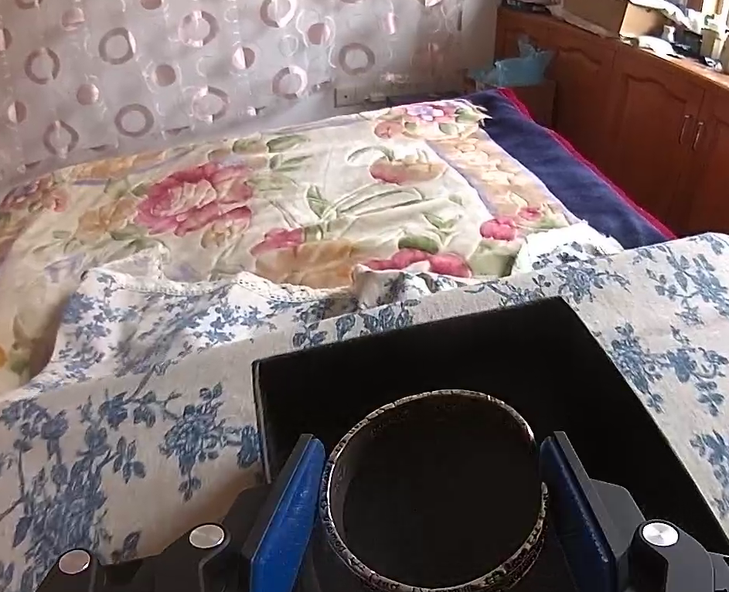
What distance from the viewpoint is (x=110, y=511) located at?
0.181 meters

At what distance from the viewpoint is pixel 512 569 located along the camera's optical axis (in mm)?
94

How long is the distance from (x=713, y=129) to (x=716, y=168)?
11.8cm

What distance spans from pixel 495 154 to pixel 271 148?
21.18 inches

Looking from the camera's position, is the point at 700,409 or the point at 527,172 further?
the point at 527,172

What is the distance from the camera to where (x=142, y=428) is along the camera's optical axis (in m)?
0.215

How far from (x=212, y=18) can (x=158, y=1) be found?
23.7 centimetres

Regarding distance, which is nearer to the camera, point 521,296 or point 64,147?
point 521,296

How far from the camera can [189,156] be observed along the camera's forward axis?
112.1cm

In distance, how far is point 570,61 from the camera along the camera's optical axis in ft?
4.958

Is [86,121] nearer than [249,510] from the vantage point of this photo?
No

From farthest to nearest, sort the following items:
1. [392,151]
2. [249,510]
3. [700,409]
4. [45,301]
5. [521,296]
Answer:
[392,151] → [45,301] → [521,296] → [700,409] → [249,510]

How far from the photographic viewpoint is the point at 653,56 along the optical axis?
1.152m

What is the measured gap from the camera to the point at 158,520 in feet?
0.585

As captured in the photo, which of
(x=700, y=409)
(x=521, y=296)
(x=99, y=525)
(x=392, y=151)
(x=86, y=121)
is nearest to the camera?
(x=99, y=525)

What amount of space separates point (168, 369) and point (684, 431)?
27.1 cm

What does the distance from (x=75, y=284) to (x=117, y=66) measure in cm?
121.7

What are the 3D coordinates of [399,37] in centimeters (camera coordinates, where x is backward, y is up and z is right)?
(-177.2, 107.8, 11.0)

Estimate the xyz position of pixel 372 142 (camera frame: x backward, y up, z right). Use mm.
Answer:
(-1117, 372, 12)

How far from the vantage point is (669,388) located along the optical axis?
0.692 ft

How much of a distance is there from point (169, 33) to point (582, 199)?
1577 millimetres

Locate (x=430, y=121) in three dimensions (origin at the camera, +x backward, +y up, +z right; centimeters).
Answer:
(-120.2, 46.6, 16.4)

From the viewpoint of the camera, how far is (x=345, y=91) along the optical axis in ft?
6.250
